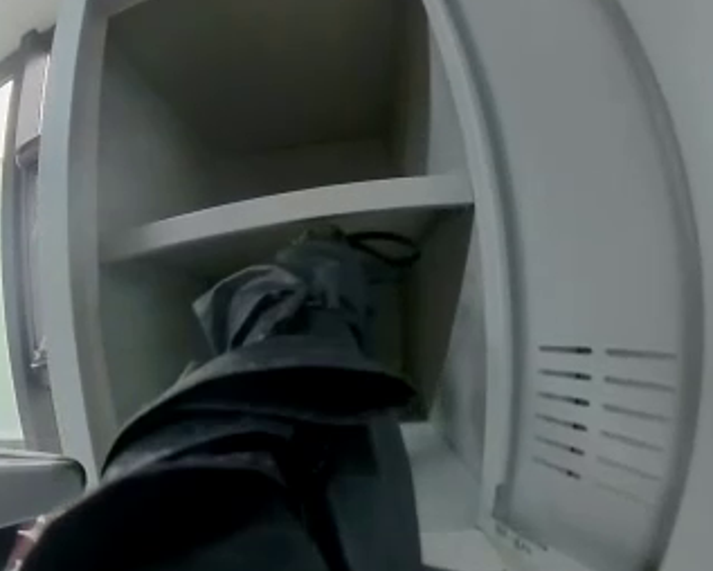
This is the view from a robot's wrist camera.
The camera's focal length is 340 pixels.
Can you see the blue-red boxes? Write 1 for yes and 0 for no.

0

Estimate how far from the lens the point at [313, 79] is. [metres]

Relative to the camera, the point at [313, 79] sits at a depth of 0.418 meters.

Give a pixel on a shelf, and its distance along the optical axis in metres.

[293, 221], 0.242 meters

